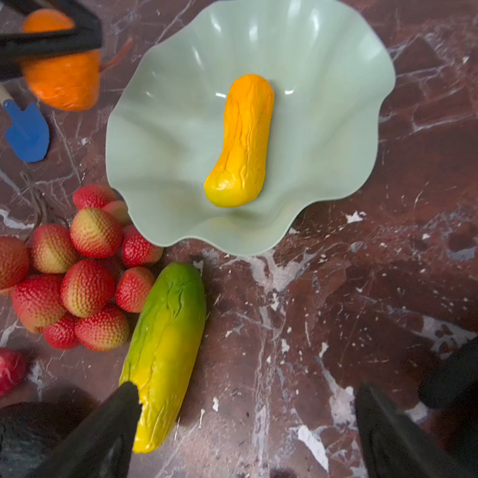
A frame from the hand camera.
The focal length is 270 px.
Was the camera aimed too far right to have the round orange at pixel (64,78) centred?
Yes.
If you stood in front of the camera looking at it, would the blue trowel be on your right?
Yes.
